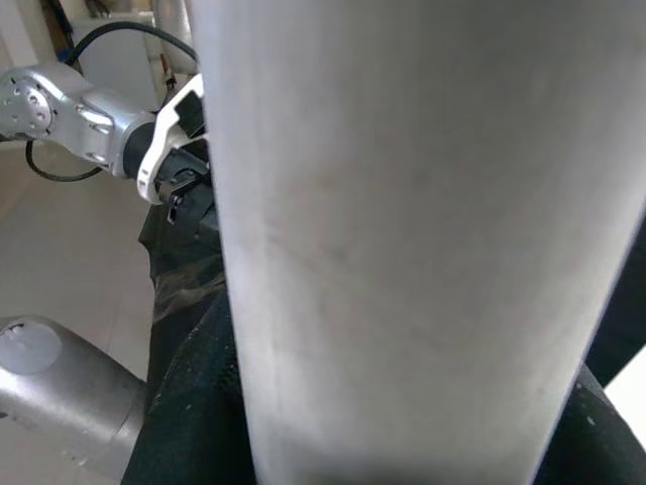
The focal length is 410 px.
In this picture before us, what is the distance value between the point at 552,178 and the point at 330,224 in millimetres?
25

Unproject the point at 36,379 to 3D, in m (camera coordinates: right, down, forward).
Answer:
(-0.240, 0.118, 0.339)

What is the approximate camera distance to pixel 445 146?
4.3cm

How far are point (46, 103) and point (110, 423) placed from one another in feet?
0.905

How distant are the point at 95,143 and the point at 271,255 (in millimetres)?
315

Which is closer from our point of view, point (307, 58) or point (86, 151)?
point (307, 58)

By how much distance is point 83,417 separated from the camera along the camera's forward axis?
353 mm

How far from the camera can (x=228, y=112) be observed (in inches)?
1.98

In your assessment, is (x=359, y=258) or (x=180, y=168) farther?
(x=180, y=168)

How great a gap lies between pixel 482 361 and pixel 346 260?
0.077 feet

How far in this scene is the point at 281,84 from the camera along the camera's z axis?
0.044 m

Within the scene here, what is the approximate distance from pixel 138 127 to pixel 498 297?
31.2 cm

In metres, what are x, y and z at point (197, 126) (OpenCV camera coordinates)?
(-0.091, -0.079, 0.292)

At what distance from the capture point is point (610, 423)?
0.064m

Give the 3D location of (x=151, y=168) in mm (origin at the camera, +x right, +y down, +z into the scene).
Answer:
(-122, -49, 289)

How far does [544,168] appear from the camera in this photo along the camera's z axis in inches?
1.73

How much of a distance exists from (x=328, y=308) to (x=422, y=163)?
0.022m

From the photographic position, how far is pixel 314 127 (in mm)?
45

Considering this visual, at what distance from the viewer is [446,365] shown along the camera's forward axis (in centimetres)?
5.4

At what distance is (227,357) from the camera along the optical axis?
65mm

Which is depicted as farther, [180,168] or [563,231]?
[180,168]
